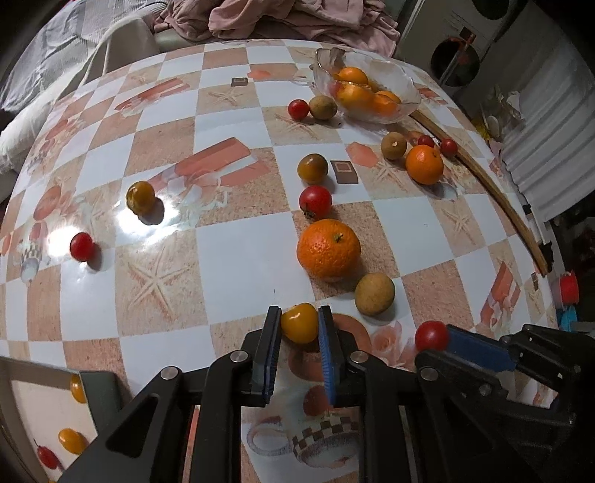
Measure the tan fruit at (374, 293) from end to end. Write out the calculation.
Real size: about 2.6 cm
Edge pixels: (374, 272), (374, 317)
Apparent size = 317 - 272 = 45 px
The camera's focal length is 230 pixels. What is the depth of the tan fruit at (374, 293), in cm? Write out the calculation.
Distance = focal length * real size / apparent size = 230 * 2.6 / 45 = 13.3 cm
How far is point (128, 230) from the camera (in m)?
0.132
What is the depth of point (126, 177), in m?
0.145
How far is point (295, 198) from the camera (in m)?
0.162
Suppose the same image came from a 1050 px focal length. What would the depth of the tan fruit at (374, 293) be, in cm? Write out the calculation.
Distance = focal length * real size / apparent size = 1050 * 2.6 / 45 = 60.7 cm
